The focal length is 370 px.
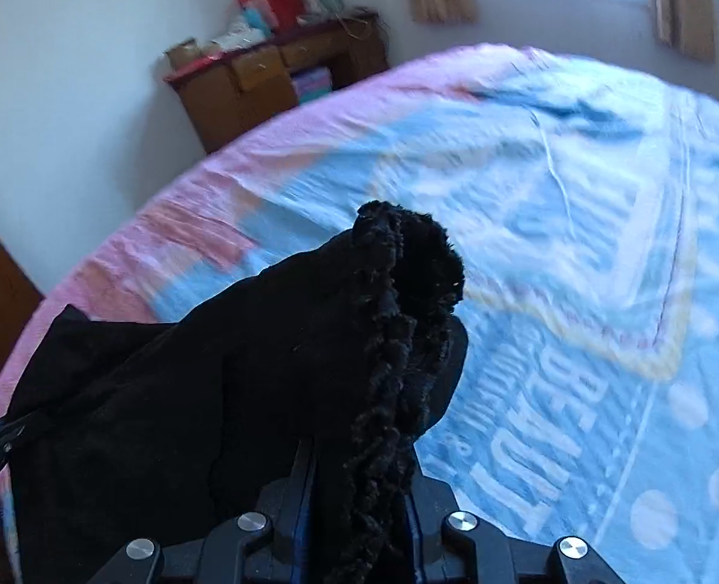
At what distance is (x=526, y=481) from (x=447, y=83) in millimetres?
658

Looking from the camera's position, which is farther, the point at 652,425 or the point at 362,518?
the point at 652,425

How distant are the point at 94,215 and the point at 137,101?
61.7cm

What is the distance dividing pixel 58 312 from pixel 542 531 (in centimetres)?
49.4

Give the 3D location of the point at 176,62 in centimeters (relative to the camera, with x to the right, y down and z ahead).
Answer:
(-89.6, -121.4, 146.2)

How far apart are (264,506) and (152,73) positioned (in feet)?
6.878

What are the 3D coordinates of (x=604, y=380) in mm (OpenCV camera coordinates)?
(128, 41, 160)

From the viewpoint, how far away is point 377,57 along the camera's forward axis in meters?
1.881

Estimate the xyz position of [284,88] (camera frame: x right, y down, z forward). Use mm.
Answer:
(-338, -967, 1535)

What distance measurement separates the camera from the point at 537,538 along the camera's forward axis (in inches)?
4.55

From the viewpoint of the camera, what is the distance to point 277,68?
4.825ft

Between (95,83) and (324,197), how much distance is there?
1.802 meters

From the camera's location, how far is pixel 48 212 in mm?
1276

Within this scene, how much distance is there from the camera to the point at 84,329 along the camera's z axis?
209mm

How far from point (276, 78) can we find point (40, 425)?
170.9cm

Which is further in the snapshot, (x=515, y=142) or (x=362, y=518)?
(x=515, y=142)

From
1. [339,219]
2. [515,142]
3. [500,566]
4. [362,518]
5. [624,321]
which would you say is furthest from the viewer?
[515,142]

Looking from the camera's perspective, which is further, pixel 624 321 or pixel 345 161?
pixel 345 161

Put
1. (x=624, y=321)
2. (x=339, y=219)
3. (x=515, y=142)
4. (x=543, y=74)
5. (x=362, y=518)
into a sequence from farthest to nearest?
1. (x=543, y=74)
2. (x=515, y=142)
3. (x=339, y=219)
4. (x=624, y=321)
5. (x=362, y=518)

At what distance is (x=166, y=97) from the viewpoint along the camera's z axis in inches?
61.40

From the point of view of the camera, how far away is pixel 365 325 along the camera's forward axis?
0.099 m

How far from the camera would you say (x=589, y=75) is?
0.605 metres

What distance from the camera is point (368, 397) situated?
3.44 inches
